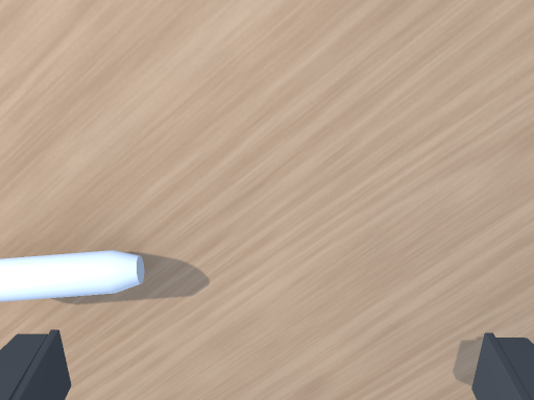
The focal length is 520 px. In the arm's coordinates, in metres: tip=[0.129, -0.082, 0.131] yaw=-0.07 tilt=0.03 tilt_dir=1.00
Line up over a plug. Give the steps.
Plug: at (69, 275)
Going straight down, the gripper lands at: (268, 233)
Error right in the picture ≈ -0.051 m
Error up in the picture ≈ -0.007 m
Picture right, in the arm's axes = (cos(yaw), sin(yaw)) = (cos(-0.07), sin(-0.07)) = (0.998, -0.070)
Picture up, in the arm's axes = (-sin(yaw), cos(yaw)) = (0.070, 0.998)
Move = error right * picture right + error up * picture up = -0.051 * (0.998, -0.070) + (-0.007) * (0.070, 0.998) = (-0.051, -0.003) m
New position = tip + move = (0.129, -0.082) + (-0.051, -0.003) = (0.078, -0.085) m
Length of the move = sqrt((-0.051)^2 + (-0.003)^2) = 0.051 m
Lined up before moving (within 0.02 m)? 0.051 >= 0.02, so no
